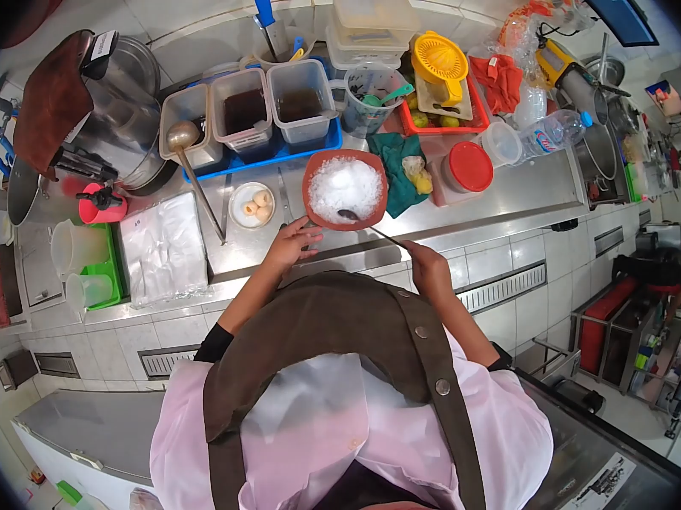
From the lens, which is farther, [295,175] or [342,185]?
[295,175]

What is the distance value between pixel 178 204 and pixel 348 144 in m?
0.436

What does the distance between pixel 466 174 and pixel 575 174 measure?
2.179 ft

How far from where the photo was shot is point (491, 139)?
459 millimetres

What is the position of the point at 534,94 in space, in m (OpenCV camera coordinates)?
(0.516, -0.435, 0.457)

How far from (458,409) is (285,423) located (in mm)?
138

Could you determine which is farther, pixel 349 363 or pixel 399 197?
pixel 399 197

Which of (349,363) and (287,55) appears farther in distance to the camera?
(287,55)

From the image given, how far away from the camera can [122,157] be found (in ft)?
1.190

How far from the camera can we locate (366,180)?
52.5 centimetres

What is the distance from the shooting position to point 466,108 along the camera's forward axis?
51.0 cm

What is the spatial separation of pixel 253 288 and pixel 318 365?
224 mm

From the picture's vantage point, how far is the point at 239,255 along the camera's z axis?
1.833 feet

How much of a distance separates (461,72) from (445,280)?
479mm

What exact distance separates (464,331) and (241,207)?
1.648ft

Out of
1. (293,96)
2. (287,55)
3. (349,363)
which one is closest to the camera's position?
(349,363)

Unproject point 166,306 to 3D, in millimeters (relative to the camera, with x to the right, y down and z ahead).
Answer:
(-399, 116, 500)

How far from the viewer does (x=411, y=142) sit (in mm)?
569

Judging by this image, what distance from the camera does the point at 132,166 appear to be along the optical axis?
15.24 inches

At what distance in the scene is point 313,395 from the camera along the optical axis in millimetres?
185

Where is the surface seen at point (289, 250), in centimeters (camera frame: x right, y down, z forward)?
(-8.2, -0.7, 41.8)

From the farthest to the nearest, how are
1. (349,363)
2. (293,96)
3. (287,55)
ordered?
(293,96), (287,55), (349,363)

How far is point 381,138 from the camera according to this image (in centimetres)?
55.6
